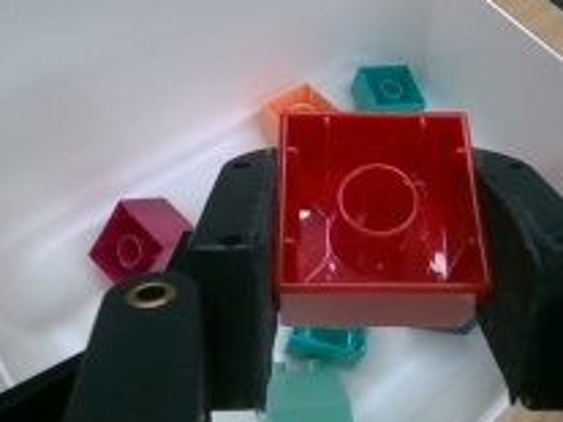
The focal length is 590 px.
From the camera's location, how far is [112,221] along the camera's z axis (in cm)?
25.7

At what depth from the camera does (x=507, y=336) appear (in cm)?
8.4

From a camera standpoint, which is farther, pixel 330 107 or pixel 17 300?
pixel 330 107

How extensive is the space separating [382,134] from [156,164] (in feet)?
0.670

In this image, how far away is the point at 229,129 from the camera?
0.312m

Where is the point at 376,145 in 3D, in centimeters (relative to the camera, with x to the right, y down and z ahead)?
(1.8, -1.2, 10.8)

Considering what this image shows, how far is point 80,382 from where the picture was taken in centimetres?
5.9

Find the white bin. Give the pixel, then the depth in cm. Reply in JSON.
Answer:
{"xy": [9, 14], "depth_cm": 18.8}

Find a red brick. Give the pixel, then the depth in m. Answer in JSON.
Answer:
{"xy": [379, 213], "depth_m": 0.108}

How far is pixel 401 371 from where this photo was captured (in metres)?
0.263

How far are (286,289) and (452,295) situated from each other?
0.081 ft

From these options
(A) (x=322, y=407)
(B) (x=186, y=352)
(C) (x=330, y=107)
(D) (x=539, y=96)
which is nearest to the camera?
(B) (x=186, y=352)

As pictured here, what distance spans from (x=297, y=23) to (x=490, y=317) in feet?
0.742

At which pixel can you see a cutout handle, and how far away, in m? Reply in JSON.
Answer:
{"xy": [550, 14], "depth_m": 0.407}

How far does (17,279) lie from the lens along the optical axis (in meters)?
0.255

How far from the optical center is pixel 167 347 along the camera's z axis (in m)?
0.063

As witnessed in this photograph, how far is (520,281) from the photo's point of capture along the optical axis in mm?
78

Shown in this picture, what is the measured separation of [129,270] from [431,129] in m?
0.186

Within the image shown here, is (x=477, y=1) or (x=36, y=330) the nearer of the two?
(x=36, y=330)

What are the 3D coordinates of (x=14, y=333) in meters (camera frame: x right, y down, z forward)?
(-0.104, 0.047, 0.240)
